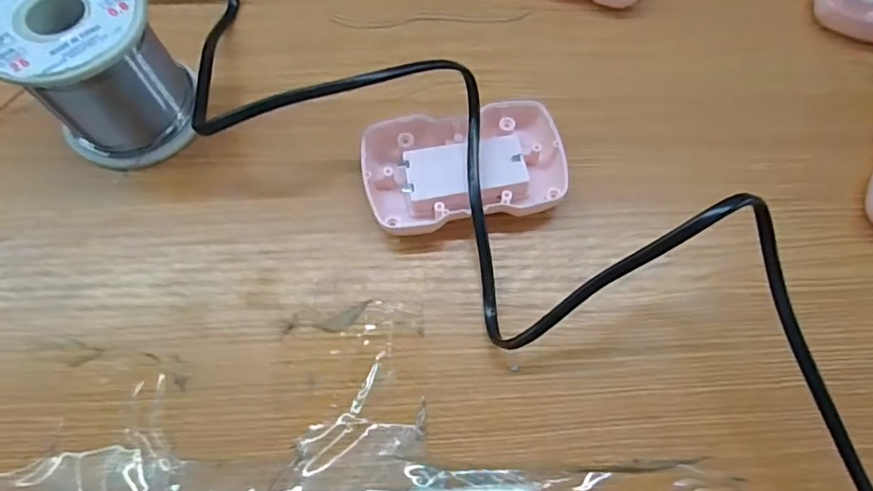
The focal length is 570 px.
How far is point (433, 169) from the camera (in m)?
0.246
